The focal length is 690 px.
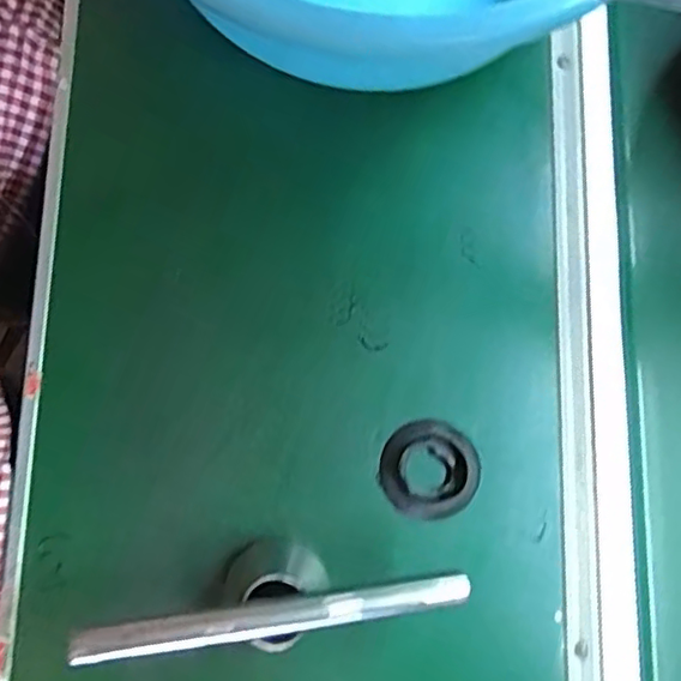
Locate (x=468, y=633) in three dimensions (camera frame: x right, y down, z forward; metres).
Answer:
(0.078, 0.179, 0.420)

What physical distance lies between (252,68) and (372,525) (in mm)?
353

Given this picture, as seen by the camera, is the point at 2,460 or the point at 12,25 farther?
the point at 12,25

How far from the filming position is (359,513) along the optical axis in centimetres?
42.1

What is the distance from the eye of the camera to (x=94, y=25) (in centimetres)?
54.3

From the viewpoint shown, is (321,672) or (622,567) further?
(622,567)

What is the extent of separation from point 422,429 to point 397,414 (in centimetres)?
1.8

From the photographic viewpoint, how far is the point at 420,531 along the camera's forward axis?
1.380 ft

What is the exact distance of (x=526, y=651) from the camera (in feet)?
1.386

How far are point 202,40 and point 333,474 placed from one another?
0.350 metres

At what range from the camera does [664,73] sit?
48.1 centimetres

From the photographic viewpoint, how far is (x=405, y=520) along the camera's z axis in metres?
0.422

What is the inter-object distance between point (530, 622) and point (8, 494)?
0.320 metres

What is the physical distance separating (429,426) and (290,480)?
92 millimetres

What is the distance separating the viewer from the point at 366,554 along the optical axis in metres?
0.416

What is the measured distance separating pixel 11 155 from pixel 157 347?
16.4 cm

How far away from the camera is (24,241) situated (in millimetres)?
785

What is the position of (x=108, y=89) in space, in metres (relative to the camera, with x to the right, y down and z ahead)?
(-0.186, -0.201, 0.553)

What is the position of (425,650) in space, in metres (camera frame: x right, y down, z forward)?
(0.051, 0.187, 0.416)

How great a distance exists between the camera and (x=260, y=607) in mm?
354
